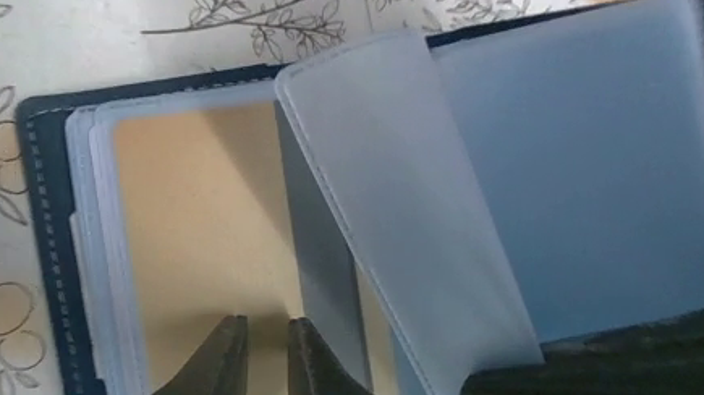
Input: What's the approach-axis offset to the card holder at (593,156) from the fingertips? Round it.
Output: 2 cm
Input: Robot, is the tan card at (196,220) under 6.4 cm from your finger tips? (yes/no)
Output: yes
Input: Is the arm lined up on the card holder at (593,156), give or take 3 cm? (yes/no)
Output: no
